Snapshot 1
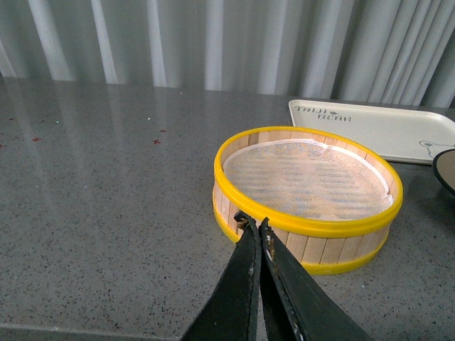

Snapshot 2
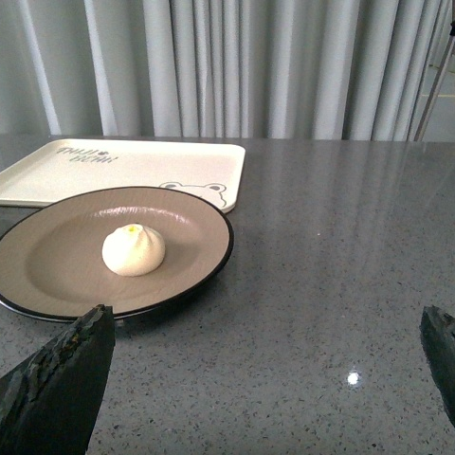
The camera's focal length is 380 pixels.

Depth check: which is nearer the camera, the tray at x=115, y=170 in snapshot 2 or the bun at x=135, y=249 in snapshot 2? bun
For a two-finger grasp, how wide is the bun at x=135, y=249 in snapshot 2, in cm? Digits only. 5.8
